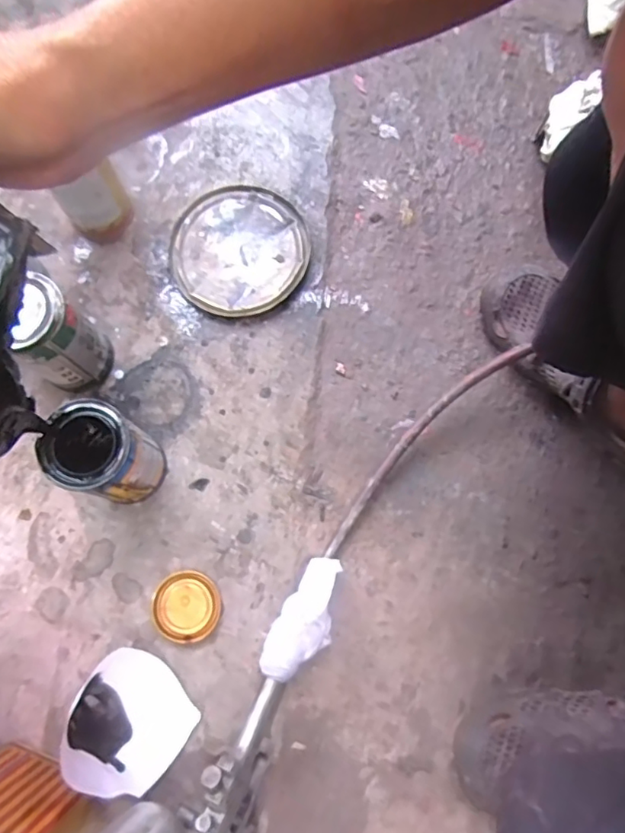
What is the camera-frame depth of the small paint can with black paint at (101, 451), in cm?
50.7
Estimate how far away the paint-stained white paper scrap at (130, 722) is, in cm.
48.6
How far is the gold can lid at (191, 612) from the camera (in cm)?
53.8
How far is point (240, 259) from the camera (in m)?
0.608
